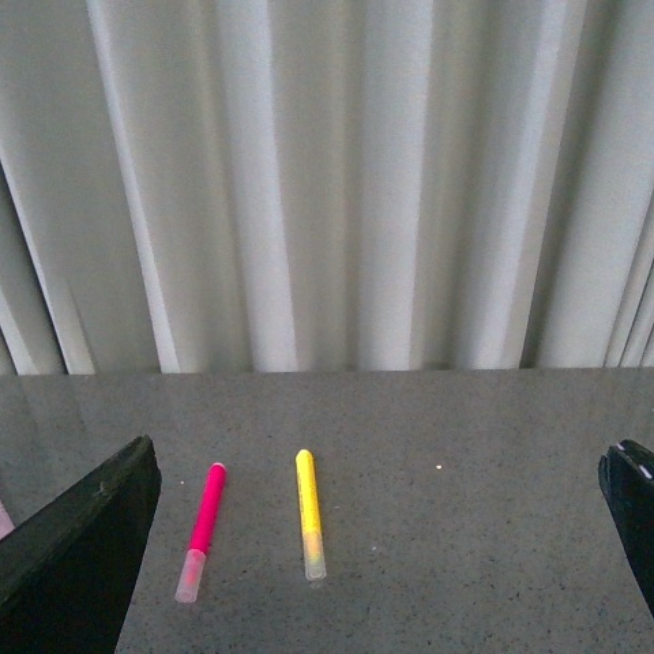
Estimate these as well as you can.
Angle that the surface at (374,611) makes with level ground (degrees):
0°
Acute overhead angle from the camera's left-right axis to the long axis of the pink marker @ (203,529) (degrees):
89°
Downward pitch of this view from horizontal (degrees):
27°
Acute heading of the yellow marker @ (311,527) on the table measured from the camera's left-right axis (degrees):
84°
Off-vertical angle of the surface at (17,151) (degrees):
9°
